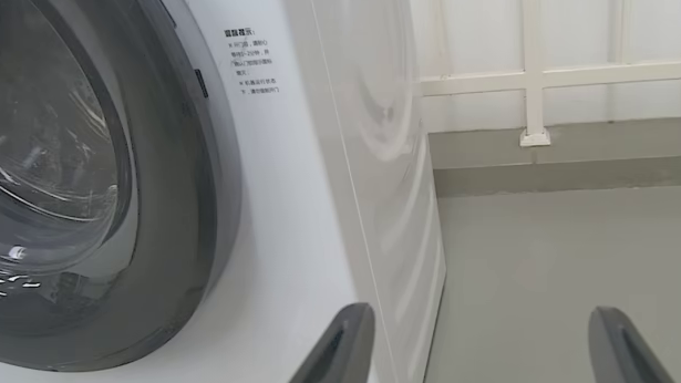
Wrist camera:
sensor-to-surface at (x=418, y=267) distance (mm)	688
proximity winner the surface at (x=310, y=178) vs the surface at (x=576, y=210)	surface at (x=310, y=178)
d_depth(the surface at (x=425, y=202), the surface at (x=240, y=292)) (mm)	246
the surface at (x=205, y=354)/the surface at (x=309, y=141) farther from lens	surface at (x=205, y=354)
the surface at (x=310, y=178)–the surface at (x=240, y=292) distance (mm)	137
